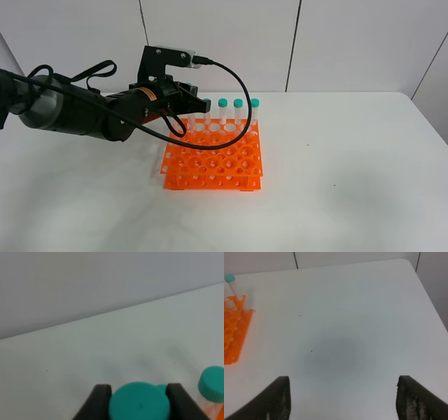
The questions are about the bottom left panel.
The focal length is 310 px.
### Compute the depth of the test tube at pixel (139, 413) in camera coordinates. Measure in millimetres.
98 mm

### camera to the spot at pixel (144, 292) distance pls
Measure in millimetres.
422 mm

### How far into the scene is the spot at pixel (38, 347), counting from the camera? Measure in millimetres.
369 mm

### the depth at the spot at pixel (68, 255)? Measure in millimetres.
342 mm

### Quick one: depth of the spot at pixel (64, 386)? Measure in millimetres.
333 mm

### I'm wondering how far the test tube at pixel (139, 413) is from the spot at pixel (64, 386). Measure in millimetres.
244 mm

### What's the depth to the spot at pixel (26, 336)? Measure in millimetres.
379 mm

### Kindly provide the distance between the spot at pixel (161, 343) and the spot at pixel (38, 347). Measure in millimetres.
146 mm

